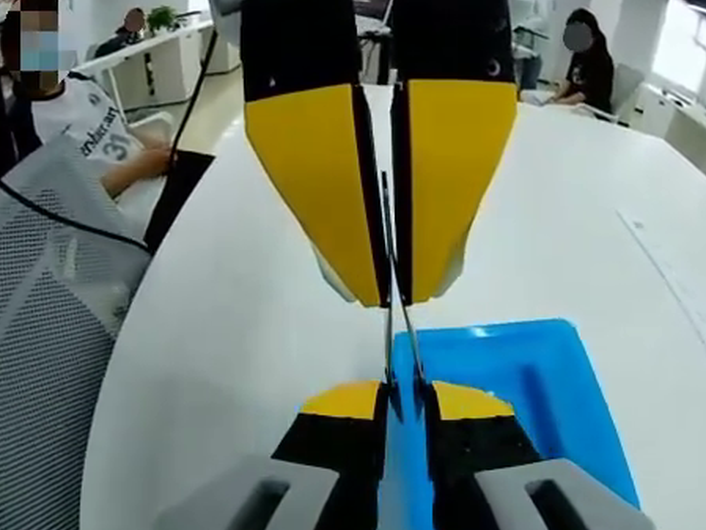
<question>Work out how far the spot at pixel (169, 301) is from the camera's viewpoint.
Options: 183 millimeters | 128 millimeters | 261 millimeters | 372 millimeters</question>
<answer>261 millimeters</answer>
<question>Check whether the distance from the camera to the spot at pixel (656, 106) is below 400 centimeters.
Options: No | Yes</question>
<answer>Yes</answer>
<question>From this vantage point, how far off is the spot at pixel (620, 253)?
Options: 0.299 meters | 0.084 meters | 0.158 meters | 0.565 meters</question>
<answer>0.299 meters</answer>
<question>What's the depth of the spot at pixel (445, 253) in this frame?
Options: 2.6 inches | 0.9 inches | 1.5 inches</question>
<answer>2.6 inches</answer>
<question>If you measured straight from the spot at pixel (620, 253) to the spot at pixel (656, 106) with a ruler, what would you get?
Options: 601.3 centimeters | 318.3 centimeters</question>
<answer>318.3 centimeters</answer>
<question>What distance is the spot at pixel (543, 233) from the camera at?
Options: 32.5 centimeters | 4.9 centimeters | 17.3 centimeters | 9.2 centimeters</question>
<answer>32.5 centimeters</answer>
